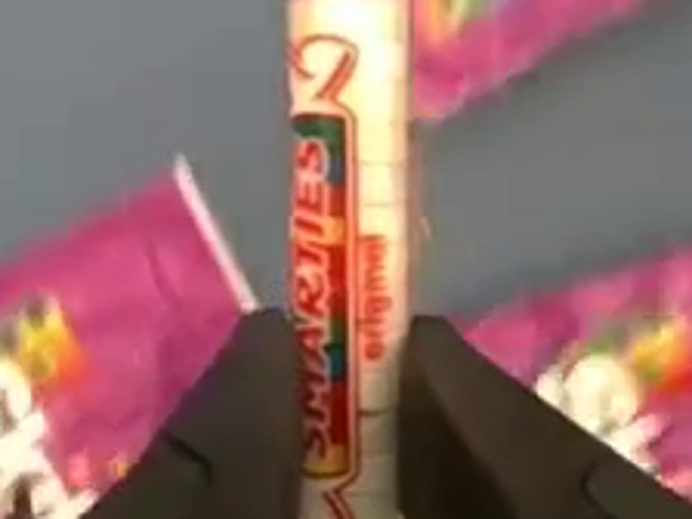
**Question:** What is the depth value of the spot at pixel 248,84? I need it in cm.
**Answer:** 15.0 cm

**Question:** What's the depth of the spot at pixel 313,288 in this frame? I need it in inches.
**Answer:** 3.8 in

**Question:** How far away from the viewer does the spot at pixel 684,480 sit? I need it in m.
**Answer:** 0.150 m

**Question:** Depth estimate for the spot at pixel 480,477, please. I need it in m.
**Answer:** 0.076 m

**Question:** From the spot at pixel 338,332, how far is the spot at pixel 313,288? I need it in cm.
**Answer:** 0.5 cm

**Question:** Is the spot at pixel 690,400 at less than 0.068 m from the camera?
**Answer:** no

